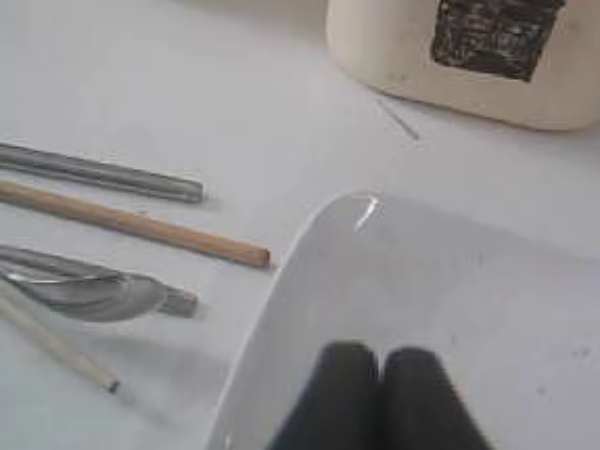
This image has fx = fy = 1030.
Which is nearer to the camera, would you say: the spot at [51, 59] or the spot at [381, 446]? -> the spot at [381, 446]
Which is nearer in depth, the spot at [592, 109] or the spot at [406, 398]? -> the spot at [406, 398]
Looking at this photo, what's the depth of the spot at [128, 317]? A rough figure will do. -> 374 mm
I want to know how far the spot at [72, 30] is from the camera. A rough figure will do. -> 525 mm
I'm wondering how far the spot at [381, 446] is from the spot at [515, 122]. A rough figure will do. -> 444 mm
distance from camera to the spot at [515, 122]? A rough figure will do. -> 518 mm
